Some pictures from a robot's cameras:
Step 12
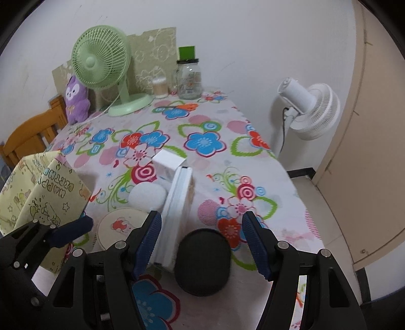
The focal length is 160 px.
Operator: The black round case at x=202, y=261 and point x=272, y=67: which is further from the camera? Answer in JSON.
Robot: {"result": "point x=272, y=67"}
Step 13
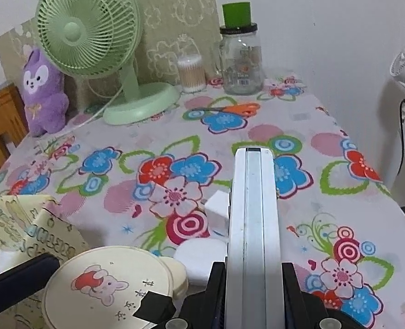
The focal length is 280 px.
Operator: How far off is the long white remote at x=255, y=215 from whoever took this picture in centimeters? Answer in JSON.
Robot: {"result_cm": 11.3}
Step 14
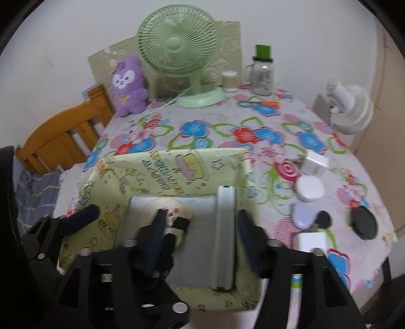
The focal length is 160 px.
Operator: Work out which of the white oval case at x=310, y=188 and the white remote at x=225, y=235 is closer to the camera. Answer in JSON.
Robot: {"result": "white remote"}
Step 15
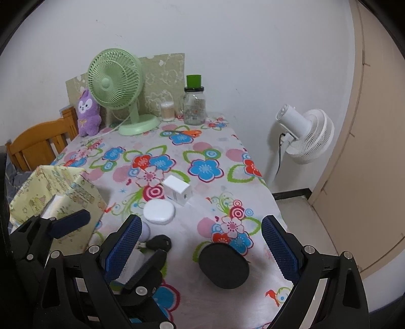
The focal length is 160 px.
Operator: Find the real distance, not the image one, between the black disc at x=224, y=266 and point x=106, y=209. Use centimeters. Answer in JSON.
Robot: {"result_cm": 23.9}
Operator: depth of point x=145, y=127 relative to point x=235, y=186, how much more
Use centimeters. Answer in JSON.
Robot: {"result_cm": 21.3}
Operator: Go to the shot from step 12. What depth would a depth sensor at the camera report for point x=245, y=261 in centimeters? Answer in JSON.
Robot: {"result_cm": 14.8}
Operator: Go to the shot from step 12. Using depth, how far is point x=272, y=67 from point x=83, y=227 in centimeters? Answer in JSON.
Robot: {"result_cm": 80.2}
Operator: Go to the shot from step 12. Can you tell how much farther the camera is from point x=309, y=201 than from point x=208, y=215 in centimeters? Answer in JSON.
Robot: {"result_cm": 81.5}
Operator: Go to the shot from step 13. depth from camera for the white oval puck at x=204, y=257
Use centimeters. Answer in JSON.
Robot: {"result_cm": 23.9}
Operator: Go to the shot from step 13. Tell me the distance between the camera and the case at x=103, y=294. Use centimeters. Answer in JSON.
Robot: {"result_cm": 12.5}
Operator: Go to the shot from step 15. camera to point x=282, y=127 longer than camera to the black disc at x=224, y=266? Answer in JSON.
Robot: {"result": true}
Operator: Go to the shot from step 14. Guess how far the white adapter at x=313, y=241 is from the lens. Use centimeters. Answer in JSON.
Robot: {"result_cm": 14.6}
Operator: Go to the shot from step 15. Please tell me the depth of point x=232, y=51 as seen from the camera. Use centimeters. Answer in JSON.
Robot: {"result_cm": 49.6}
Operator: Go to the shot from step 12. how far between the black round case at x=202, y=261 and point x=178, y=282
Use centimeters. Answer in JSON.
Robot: {"result_cm": 3.2}
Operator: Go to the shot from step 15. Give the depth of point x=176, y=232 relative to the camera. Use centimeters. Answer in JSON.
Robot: {"result_cm": 23.6}
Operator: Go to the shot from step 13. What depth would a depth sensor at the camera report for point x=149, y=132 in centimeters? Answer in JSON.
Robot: {"result_cm": 49.1}
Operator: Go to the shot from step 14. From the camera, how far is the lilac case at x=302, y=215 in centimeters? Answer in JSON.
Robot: {"result_cm": 18.7}
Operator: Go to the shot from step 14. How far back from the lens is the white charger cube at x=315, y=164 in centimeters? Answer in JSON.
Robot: {"result_cm": 21.6}
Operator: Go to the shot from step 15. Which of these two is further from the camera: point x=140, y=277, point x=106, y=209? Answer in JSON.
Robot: {"result": "point x=106, y=209"}
